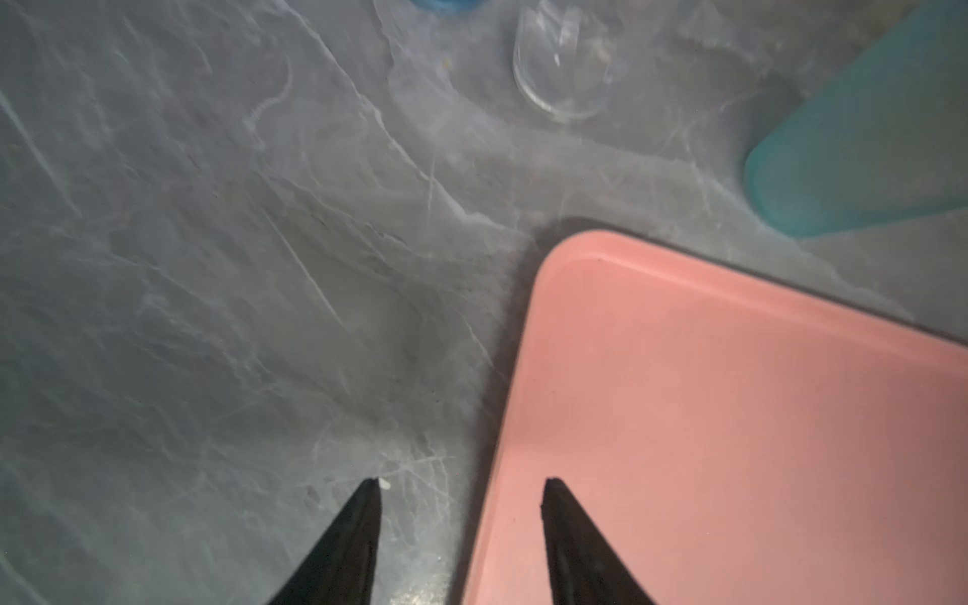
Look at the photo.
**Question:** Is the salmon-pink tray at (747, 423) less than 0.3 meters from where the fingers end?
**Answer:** yep

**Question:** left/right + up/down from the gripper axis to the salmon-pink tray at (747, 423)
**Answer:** 0.138 meters to the right and 0.037 meters down

